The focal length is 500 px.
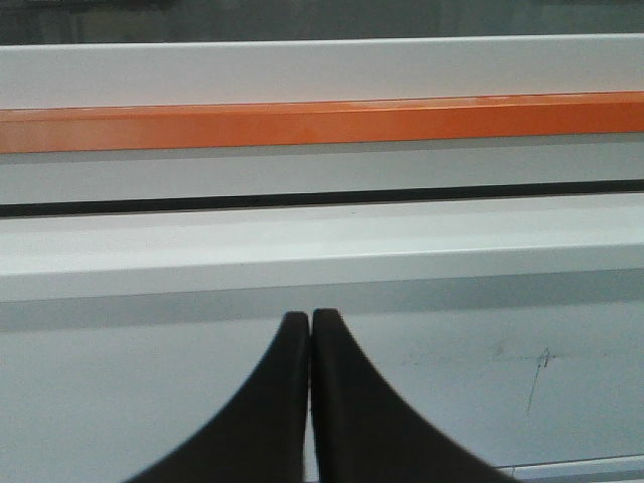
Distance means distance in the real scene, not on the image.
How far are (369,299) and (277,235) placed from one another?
0.075 m

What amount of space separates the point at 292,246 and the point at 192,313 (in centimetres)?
8.1

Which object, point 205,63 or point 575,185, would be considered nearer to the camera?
point 205,63

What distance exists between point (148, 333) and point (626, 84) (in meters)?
0.354

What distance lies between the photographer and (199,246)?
30.7cm

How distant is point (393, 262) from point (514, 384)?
0.503 ft

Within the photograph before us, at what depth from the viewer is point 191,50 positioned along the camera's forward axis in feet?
0.991

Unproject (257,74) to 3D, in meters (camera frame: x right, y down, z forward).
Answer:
(-0.033, -0.090, 0.310)

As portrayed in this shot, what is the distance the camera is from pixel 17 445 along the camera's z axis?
366 millimetres

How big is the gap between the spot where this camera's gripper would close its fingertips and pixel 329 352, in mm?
27

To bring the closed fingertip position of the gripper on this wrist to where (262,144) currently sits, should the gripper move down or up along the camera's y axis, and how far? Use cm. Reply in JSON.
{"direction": "up", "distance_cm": 7.7}

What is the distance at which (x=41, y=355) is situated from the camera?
0.331 m

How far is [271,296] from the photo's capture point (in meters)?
0.322

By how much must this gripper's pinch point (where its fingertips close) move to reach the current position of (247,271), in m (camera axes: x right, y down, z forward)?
(-0.039, 0.001, 0.178)

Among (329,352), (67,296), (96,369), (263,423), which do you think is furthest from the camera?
(96,369)

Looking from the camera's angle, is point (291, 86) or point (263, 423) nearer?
point (263, 423)

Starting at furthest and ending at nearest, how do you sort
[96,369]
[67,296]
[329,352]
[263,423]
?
[96,369] > [67,296] > [329,352] > [263,423]

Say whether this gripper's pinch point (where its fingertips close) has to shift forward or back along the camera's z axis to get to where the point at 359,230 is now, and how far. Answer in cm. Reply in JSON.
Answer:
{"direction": "forward", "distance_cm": 20.0}

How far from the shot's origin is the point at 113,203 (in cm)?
33.9

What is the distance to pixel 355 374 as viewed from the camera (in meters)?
0.086

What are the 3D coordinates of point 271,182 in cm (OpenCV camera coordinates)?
(-2.7, -2.5, 33.8)

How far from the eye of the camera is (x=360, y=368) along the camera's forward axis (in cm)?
8.9

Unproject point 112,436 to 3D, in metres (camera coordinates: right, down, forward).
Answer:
(-0.145, 0.159, 0.366)

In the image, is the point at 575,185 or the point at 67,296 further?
the point at 575,185

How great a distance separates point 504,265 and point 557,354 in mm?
102

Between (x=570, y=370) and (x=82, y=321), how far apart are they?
344mm

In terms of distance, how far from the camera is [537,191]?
35.8 cm
